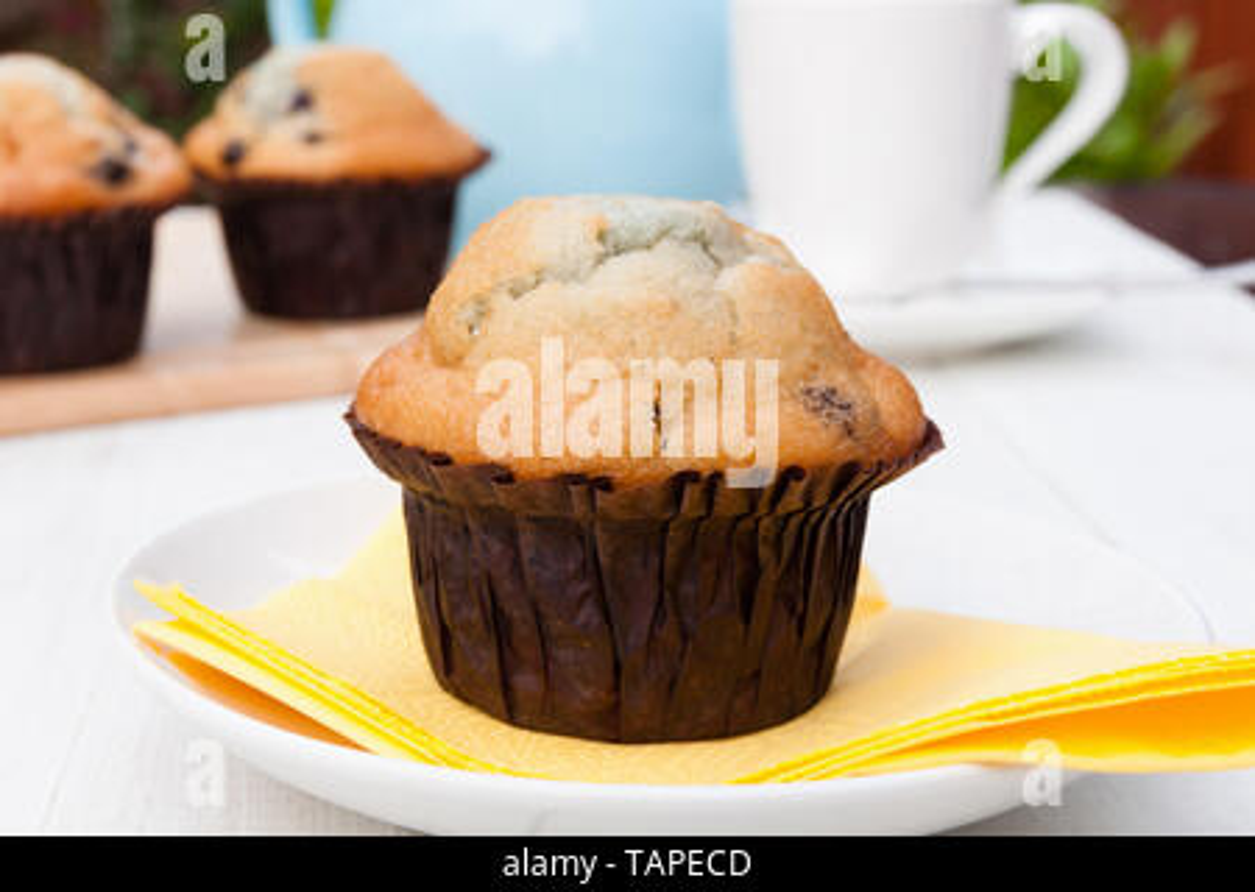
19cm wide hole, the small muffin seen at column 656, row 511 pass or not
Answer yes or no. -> Yes
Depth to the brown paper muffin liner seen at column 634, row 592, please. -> Its depth is about 36.1cm.
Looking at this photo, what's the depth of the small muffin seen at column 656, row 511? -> The camera is 35.1cm from the small muffin seen at column 656, row 511.
